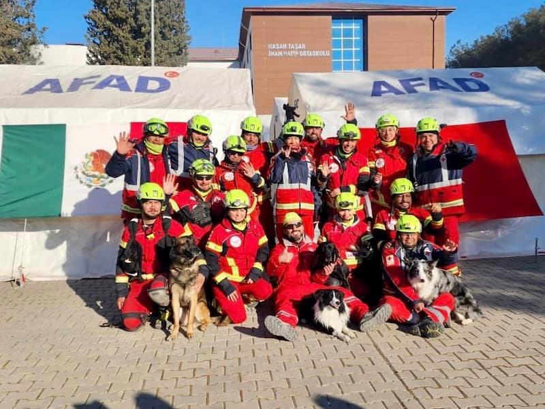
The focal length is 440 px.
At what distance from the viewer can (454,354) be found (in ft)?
12.8

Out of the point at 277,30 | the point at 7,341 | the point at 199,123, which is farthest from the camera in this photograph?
the point at 277,30

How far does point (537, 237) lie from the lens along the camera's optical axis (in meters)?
7.35

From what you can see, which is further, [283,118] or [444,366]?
[283,118]

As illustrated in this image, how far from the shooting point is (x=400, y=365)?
147 inches

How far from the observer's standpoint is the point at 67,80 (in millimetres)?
8070

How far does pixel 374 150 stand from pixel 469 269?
245 cm

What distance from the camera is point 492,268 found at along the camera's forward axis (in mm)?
6777

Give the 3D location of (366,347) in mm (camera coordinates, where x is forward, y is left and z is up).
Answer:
(4113, -875, -1324)

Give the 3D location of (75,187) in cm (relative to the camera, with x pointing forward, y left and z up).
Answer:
(665, 296, 26)

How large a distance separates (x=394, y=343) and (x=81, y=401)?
8.95 ft

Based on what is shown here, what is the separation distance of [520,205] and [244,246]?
4.58 m

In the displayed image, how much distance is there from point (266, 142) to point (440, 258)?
2.79 metres

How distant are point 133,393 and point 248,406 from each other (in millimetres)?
919

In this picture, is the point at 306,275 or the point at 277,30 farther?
the point at 277,30

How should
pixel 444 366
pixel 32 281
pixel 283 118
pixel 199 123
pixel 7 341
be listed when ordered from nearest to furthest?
pixel 444 366
pixel 7 341
pixel 199 123
pixel 32 281
pixel 283 118

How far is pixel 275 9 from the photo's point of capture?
31.1 metres

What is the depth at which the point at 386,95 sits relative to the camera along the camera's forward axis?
7.87m

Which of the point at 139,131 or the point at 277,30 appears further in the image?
the point at 277,30

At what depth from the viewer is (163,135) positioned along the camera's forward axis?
5590 mm

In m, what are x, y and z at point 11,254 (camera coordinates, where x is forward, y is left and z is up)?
(6.78, 3.98, -0.77)

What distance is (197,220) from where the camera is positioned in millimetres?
5262

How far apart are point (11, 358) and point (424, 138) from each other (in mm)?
5145
